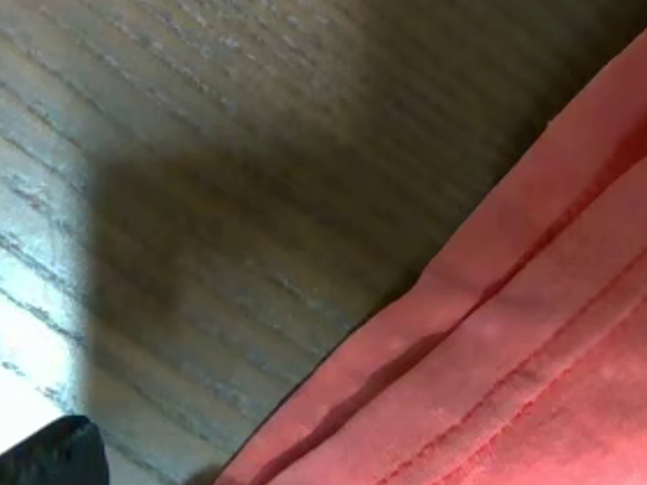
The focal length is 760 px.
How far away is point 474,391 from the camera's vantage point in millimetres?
138

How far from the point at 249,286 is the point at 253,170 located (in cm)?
2.0

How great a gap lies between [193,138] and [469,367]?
0.208ft

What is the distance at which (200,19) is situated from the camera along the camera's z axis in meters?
0.123

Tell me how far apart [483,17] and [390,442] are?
77mm

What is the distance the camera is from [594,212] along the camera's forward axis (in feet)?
0.439

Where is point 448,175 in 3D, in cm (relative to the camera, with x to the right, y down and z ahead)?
(2.2, -1.2, 13.2)

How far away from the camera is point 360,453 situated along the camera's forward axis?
0.137 meters

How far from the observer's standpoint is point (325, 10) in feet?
0.410

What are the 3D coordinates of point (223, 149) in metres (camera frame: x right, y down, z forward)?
(-0.016, -0.016, 0.127)

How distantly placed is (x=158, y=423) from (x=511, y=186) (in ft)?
0.240

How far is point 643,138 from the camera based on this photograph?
5.22 inches

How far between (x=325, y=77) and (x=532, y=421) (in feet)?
0.240

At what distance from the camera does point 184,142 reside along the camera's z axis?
12.6 centimetres

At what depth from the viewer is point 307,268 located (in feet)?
0.432

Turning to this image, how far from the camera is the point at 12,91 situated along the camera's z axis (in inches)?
4.79

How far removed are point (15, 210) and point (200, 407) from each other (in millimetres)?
44

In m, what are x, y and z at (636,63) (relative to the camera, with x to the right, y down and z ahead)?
(0.057, -0.032, 0.130)
